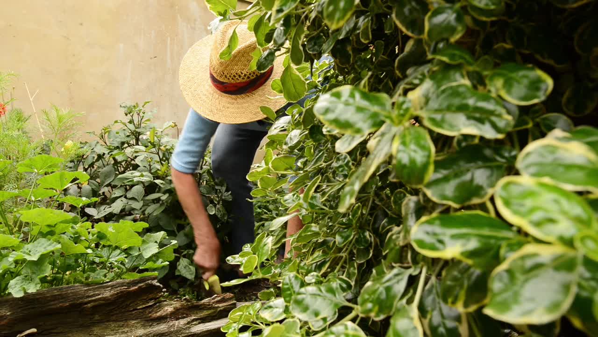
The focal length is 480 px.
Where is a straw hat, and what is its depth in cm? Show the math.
Pixel: (228, 78)
Opposite edges: (190, 48), (274, 110)
Span in the image = sqrt((274 - 190)**2 + (110 - 48)**2) = 104 px
Physical span ~ 31.2 cm
Depth = focal length * physical span / span in the image = 480 * 31.2 / 104 = 144.0 cm
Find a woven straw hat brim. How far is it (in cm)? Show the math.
Pixel: (218, 99)
Opposite edges: (179, 70), (275, 110)
Span in the image = sqrt((275 - 179)**2 + (110 - 70)**2) = 104 px
Physical span ~ 31.9 cm
Depth = focal length * physical span / span in the image = 480 * 31.9 / 104 = 147.2 cm
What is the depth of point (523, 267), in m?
0.44
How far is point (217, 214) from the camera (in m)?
1.70
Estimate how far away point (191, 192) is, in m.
1.54
